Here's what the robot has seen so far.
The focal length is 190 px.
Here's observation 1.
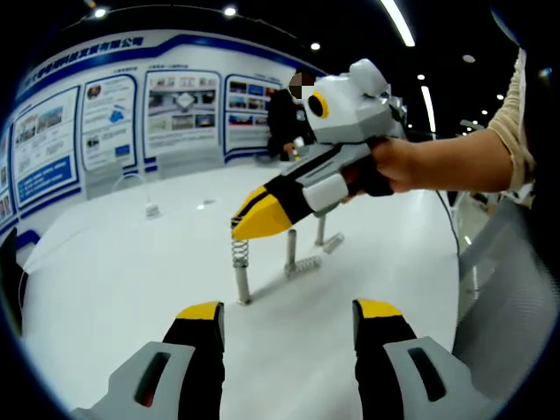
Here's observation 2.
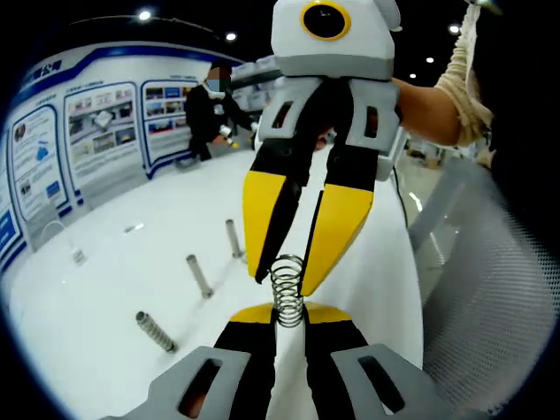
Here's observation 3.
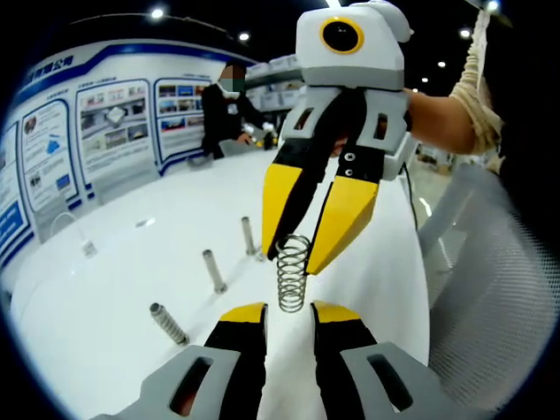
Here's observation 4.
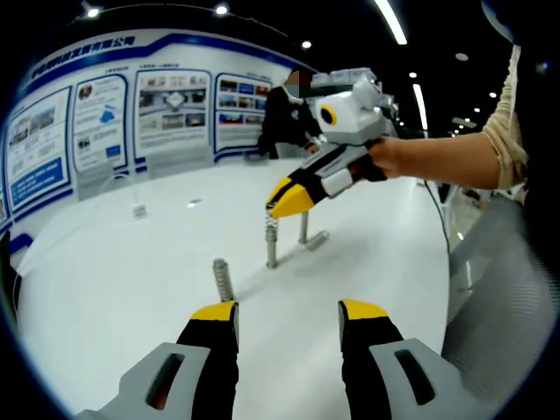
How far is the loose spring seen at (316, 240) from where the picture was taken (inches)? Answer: 11.8
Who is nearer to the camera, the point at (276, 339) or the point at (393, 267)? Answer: point at (276, 339)
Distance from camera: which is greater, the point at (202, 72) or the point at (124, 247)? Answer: point at (202, 72)
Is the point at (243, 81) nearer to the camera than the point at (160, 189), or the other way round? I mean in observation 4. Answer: point at (160, 189)
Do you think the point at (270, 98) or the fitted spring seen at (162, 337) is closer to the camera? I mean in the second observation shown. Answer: fitted spring seen at (162, 337)
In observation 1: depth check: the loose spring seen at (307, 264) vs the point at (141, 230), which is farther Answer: point at (141, 230)
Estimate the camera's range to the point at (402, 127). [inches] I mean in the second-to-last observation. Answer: 3.2
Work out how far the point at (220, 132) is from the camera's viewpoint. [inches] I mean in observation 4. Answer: 85.5
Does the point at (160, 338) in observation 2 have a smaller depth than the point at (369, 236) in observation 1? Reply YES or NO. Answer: YES
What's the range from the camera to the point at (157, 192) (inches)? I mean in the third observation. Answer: 26.2
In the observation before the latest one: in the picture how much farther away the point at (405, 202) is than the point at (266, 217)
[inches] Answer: 12.2
